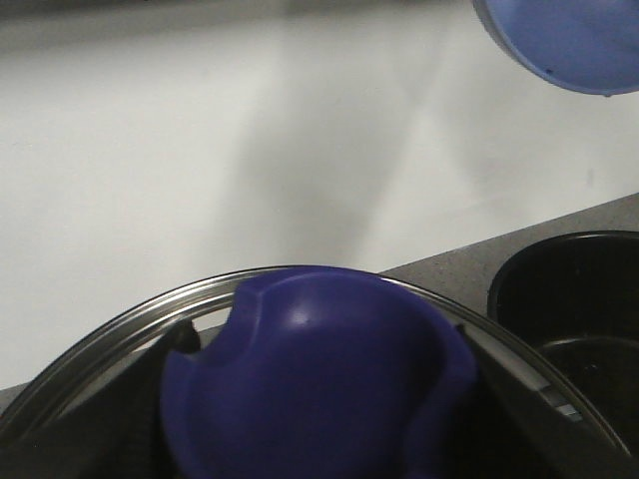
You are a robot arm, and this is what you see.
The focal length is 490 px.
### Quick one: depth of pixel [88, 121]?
13.5 inches.

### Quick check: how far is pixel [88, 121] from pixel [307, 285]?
11.5 inches.

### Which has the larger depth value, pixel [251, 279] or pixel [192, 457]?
Pixel [251, 279].

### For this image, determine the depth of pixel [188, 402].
3.3 inches.

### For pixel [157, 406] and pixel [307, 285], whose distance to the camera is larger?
Pixel [307, 285].

